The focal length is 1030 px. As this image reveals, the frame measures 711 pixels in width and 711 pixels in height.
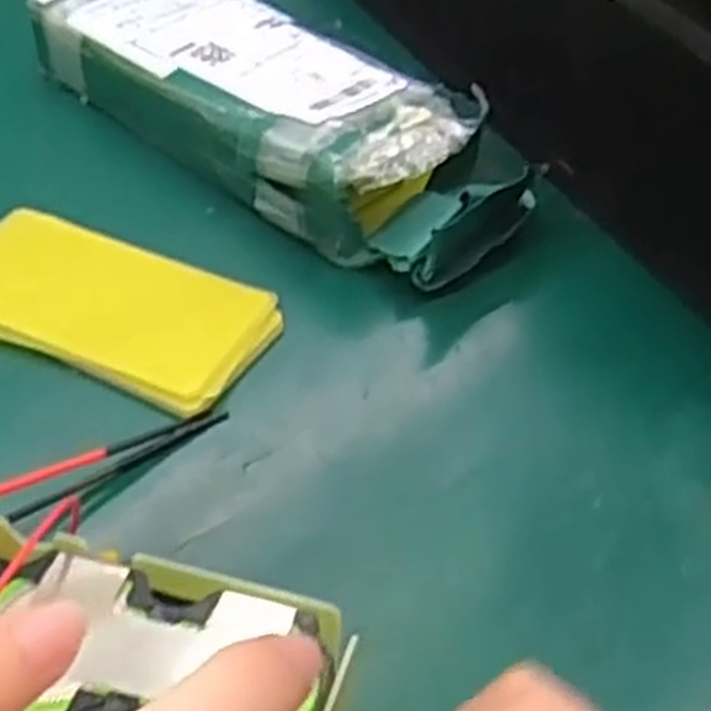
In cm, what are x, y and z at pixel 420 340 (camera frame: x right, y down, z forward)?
(3.0, -0.7, 47.5)

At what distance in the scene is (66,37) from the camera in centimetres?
56.8

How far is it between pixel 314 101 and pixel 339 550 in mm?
239

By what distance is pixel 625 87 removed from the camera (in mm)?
485

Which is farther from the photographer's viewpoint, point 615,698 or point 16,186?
point 16,186

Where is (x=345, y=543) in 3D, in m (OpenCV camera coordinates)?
(-0.004, 0.071, 0.395)

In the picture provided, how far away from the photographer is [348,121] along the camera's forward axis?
1.623 ft

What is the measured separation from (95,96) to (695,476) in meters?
0.379

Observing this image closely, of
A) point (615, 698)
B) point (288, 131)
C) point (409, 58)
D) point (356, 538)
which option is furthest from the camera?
point (409, 58)

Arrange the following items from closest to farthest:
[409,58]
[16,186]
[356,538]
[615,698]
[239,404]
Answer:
1. [615,698]
2. [356,538]
3. [239,404]
4. [16,186]
5. [409,58]

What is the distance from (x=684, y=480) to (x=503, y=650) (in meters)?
0.111

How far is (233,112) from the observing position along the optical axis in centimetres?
51.1

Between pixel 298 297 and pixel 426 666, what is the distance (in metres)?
0.198

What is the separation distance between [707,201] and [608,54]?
0.298 feet

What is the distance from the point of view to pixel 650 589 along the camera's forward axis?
378mm

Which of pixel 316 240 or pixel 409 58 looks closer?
pixel 316 240

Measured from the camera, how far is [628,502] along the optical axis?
405 millimetres

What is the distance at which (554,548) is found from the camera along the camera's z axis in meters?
0.390

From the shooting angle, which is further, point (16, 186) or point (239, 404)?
point (16, 186)

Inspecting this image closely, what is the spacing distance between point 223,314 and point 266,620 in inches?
10.58

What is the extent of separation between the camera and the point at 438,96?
525mm

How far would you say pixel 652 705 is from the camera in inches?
13.72

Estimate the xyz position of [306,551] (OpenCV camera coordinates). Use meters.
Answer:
(-0.018, 0.074, 0.390)
